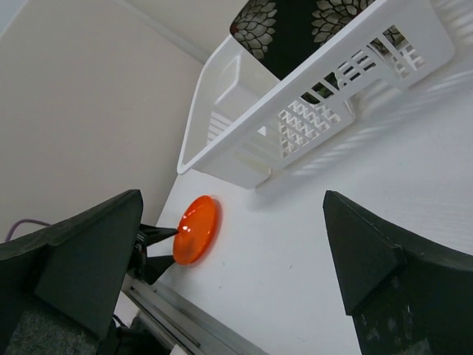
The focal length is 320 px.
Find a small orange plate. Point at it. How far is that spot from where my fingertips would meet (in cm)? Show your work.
Where the fingertips would meet: at (231, 196), depth ≈ 14.9 cm
Small orange plate: at (197, 226), depth ≈ 68.2 cm
Ahead = object depth − fingertip depth = 68.2 − 14.9 = 53.3 cm
Right of the fingertips ≈ -9.2 cm
Down from the fingertips ≈ 13.2 cm
Distance = √(ahead² + right² + down²) = √(53.3² + (-9.2)² + 13.2²) = 55.7 cm
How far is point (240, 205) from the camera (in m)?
0.604
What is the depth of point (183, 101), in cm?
103.7
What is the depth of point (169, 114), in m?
1.005
